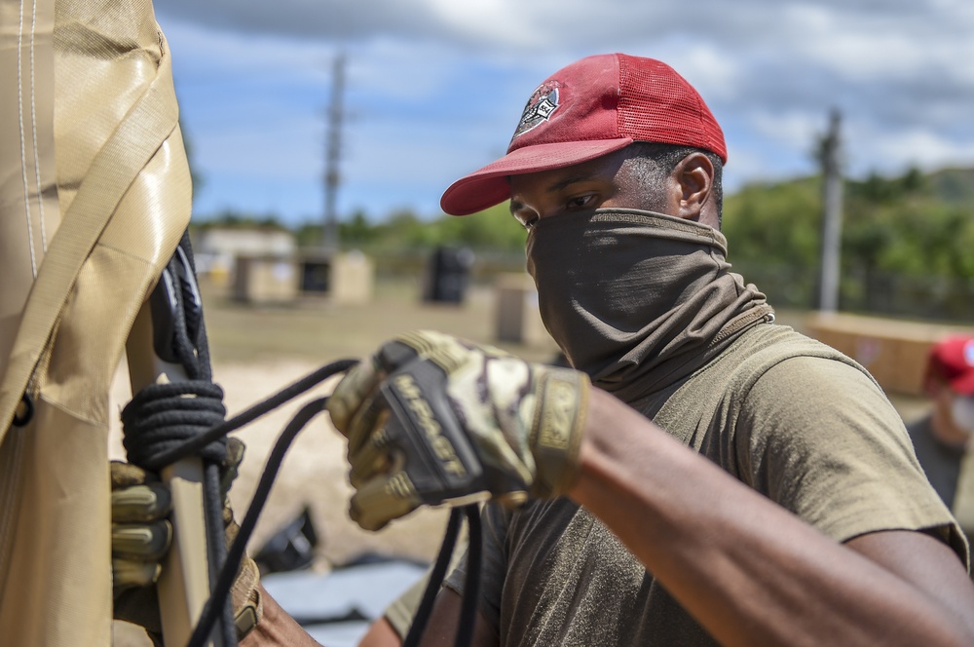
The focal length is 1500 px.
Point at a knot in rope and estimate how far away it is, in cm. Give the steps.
Pixel: (172, 420)
Edges: (124, 432), (225, 407)
Span in pixels = √((225 - 124)² + (432 - 407)²) = 104 px
Real span ≈ 8.0 cm
Distance from the camera = focal length × real span / span in pixels = 1500 × 8.0 / 104 = 115.4 cm
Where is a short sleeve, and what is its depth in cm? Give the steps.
Pixel: (836, 452)
Edges: (752, 388), (966, 553)
Span in pixels = √((966 - 752)² + (553 - 388)²) = 270 px
Real span ≈ 19.7 cm
Distance from the camera = focal length × real span / span in pixels = 1500 × 19.7 / 270 = 109.4 cm
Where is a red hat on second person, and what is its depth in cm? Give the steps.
Pixel: (592, 124)
Edges: (440, 200), (692, 87)
Span in pixels = √((692 - 440)² + (200 - 87)²) = 276 px
Real span ≈ 25.1 cm
Distance from the camera = focal length × real span / span in pixels = 1500 × 25.1 / 276 = 136.4 cm
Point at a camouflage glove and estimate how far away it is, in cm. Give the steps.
Pixel: (456, 426)
Edges: (339, 430), (584, 418)
Span in pixels = √((584 - 339)² + (430 - 418)²) = 245 px
Real span ≈ 16.4 cm
Distance from the camera = focal length × real span / span in pixels = 1500 × 16.4 / 245 = 100.4 cm
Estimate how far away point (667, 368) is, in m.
1.312
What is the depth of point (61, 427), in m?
1.103
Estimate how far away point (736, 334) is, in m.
1.303
